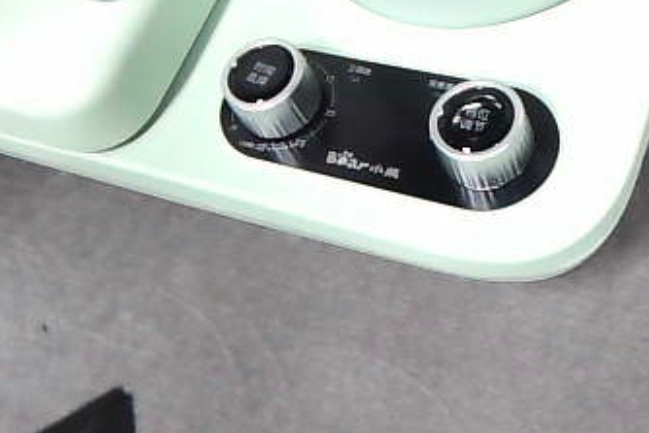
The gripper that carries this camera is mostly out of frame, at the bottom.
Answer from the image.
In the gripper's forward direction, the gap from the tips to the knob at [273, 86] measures 21.5 cm.
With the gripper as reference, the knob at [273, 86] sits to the left.
